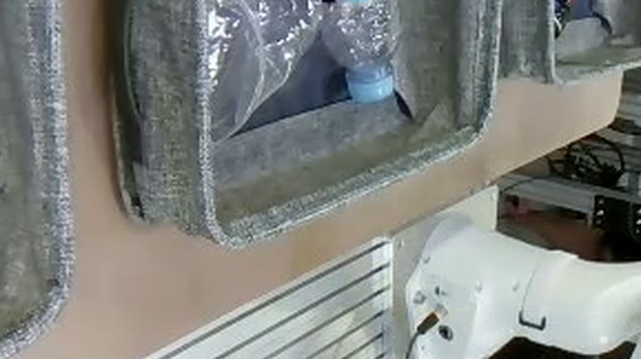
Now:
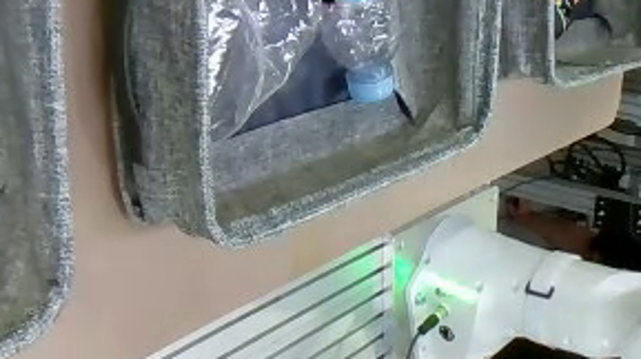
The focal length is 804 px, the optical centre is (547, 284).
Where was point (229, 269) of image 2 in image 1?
[229, 268]
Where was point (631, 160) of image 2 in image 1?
[630, 159]
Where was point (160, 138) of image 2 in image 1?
[161, 137]
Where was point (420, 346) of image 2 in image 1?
[419, 345]
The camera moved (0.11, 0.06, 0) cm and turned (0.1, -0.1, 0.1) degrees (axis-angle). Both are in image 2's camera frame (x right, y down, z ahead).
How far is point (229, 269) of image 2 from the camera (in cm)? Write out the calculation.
In image 1: (229, 268)
Lens distortion: too large to triangulate
Depth by eye ≈ 50.7 cm
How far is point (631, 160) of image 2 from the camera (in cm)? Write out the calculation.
In image 1: (630, 159)
Lens distortion: small
Without the rotation = (630, 159) rotated by (-0.1, 0.1, -0.1) degrees = (631, 160)
Shift in x = 631 − 631 = 0 px, too small to triangulate
Depth by eye ≈ 215.2 cm
